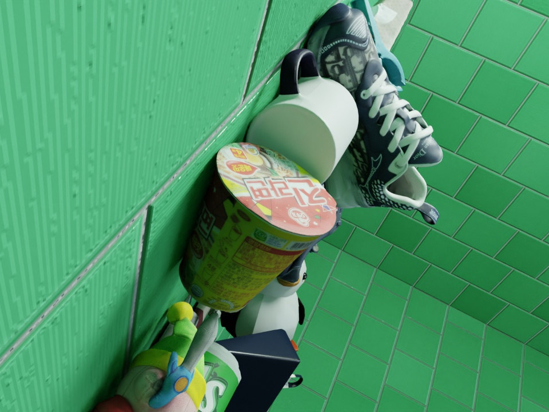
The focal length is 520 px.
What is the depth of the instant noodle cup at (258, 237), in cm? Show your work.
Opposite edges: (277, 152), (225, 312)
Real span across the line of sight ≈ 13.3 cm
Apparent span = sqrt((277 - 225)^2 + (312 - 152)^2) = 168 px
Depth = focal length * real span / apparent span = 520 * 13.3 / 168 = 41.2 cm
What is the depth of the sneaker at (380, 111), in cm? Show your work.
Opposite edges: (360, 9), (390, 208)
Real span across the line of sight ≈ 21.2 cm
Apparent span = sqrt((390 - 360)^2 + (208 - 9)^2) = 201 px
Depth = focal length * real span / apparent span = 520 * 21.2 / 201 = 54.8 cm
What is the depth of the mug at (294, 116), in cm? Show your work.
Opposite edges: (309, 50), (256, 145)
Real span across the line of sight ≈ 9.6 cm
Apparent span = sqrt((309 - 256)^2 + (145 - 50)^2) = 109 px
Depth = focal length * real span / apparent span = 520 * 9.6 / 109 = 45.8 cm
